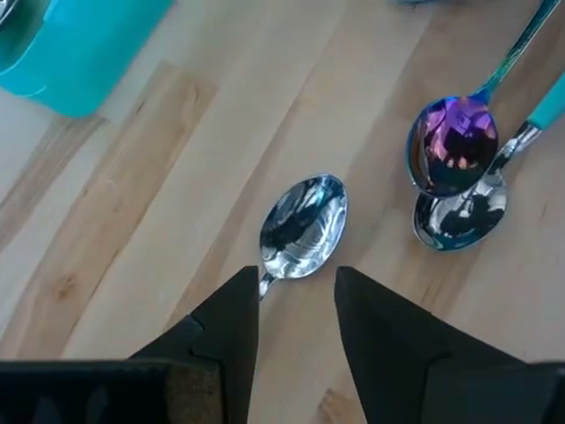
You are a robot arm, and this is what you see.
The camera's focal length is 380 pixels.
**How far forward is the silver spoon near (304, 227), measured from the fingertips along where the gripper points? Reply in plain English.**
The along-axis distance from the fingertips to the silver spoon near (304, 227) works out to 3.4 in.

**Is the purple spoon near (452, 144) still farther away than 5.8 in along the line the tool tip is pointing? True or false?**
false

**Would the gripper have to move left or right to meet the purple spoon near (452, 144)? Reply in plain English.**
In the photo, the purple spoon near (452, 144) is found to the right of the gripper.

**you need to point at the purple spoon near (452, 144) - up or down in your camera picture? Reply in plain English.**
In the wrist camera frame, the gripper points at the purple spoon near (452, 144) by going up.

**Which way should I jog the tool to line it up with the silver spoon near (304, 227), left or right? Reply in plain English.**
Measured against the claw, the silver spoon near (304, 227) lies right.

